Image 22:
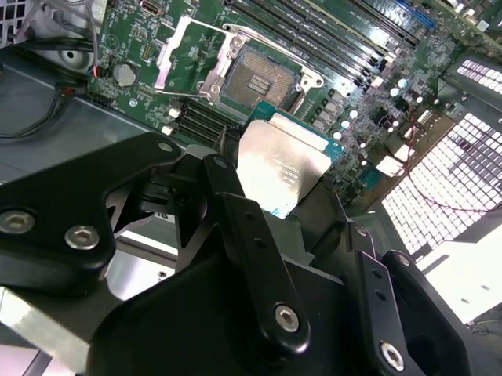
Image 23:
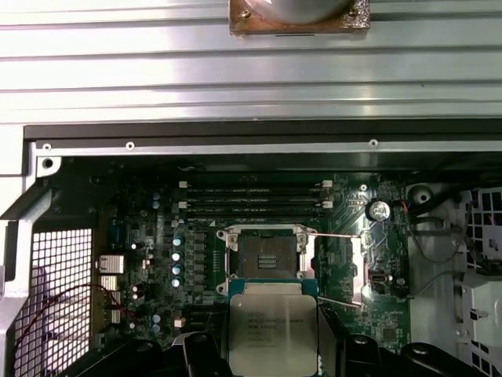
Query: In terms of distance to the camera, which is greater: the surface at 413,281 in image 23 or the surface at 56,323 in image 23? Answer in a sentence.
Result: The surface at 413,281 in image 23 is deeper.
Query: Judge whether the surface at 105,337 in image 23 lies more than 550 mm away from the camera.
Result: no
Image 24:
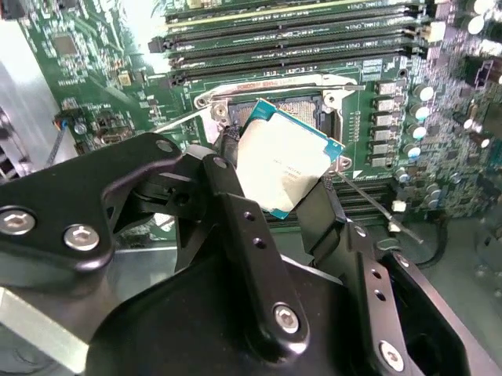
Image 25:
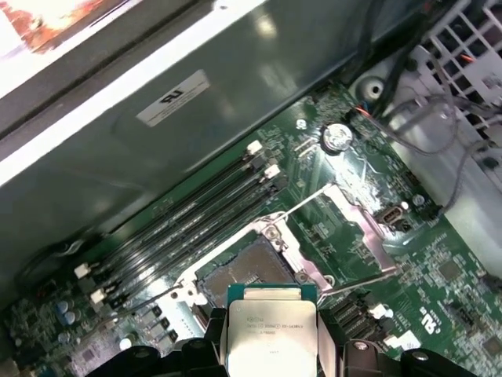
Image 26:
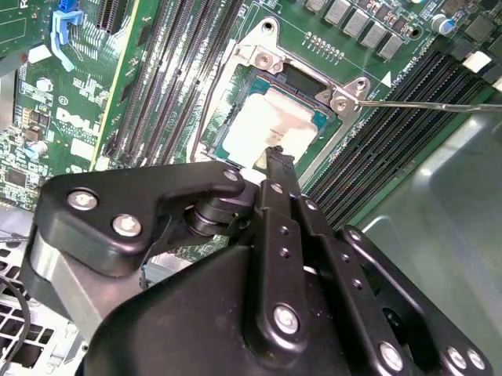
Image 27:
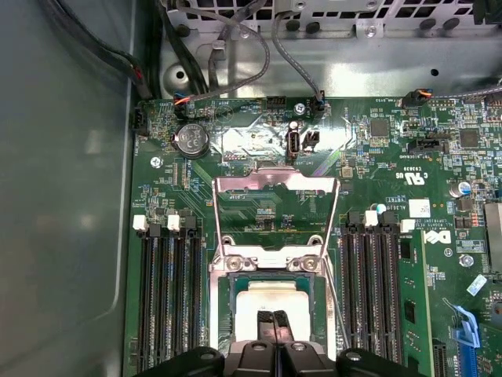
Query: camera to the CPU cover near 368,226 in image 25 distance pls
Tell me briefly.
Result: Depth: 202 mm.
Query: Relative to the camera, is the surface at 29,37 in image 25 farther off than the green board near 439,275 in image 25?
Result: yes
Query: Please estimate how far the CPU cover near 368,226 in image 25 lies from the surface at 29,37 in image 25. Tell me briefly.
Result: About 303 mm.
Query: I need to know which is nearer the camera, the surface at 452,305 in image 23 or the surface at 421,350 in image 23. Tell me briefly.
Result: The surface at 421,350 in image 23, it seems.
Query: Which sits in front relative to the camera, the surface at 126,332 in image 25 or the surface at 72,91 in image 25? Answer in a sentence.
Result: It's the surface at 72,91 in image 25.
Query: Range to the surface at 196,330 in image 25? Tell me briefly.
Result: About 216 mm from the camera.
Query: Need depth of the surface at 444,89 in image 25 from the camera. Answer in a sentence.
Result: It's roughly 231 mm from the lens.
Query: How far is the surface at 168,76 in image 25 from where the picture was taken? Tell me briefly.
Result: Somewhere near 104 mm.
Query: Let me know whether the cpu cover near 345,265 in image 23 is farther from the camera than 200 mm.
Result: yes
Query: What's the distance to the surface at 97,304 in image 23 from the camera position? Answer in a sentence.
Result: It's roughly 292 mm from the lens.
